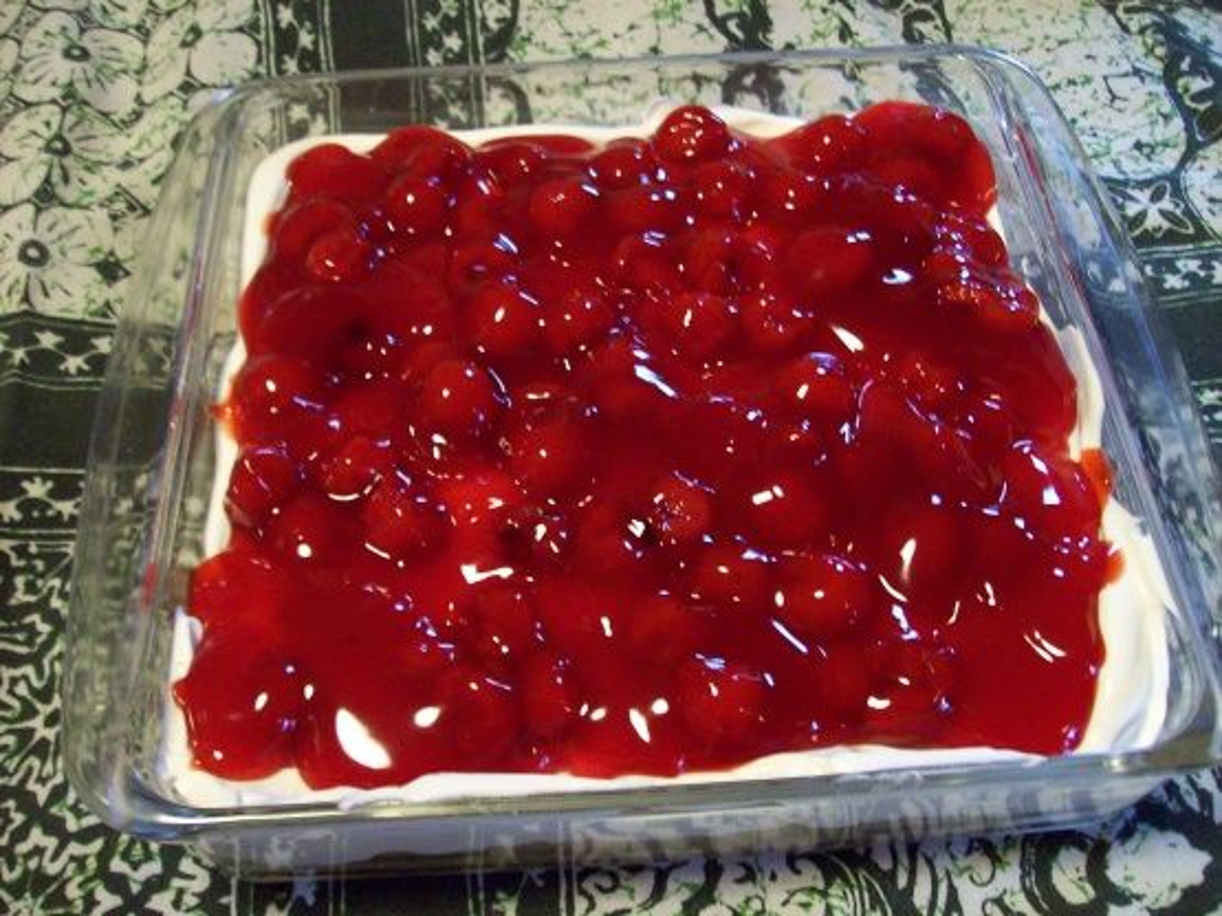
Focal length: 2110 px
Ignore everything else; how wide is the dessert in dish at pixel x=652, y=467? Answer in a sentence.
It's about 7.3 in across.
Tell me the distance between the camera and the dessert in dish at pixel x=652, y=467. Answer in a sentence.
It's roughly 17.7 in from the lens.
